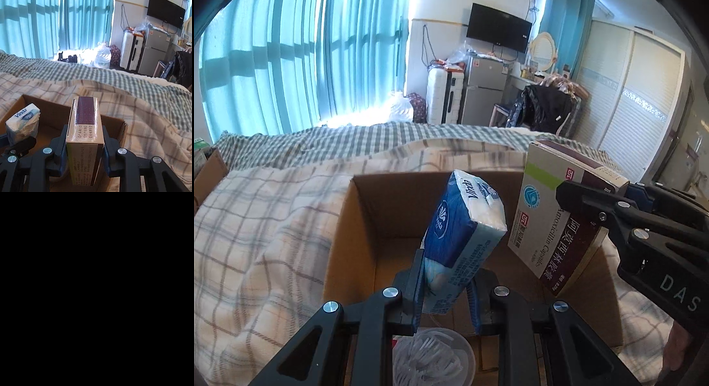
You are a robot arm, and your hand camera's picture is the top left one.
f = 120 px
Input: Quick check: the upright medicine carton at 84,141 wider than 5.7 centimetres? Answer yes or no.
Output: No
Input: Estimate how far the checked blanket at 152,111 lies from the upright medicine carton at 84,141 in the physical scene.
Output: Looks like 26.7 centimetres.
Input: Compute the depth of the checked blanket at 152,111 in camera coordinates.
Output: Maybe 27.8 centimetres.
